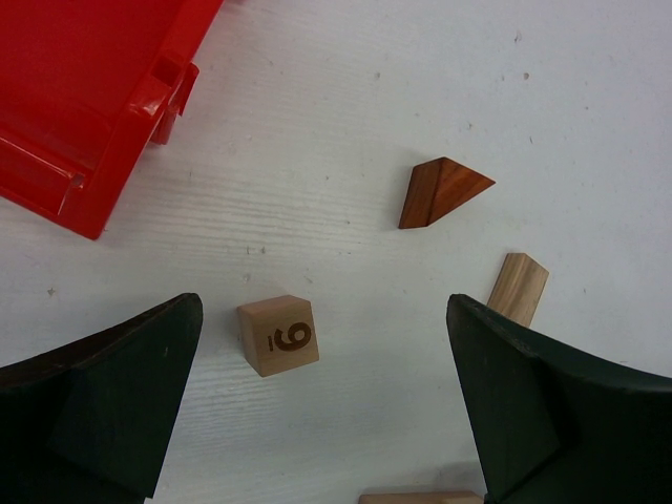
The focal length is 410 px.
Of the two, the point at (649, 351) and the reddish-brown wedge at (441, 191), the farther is the point at (649, 351).
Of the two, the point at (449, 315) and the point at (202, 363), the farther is the point at (202, 363).
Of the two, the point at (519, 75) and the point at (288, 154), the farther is the point at (519, 75).
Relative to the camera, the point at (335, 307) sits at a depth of 233 millimetres.
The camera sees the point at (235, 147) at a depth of 208 millimetres.
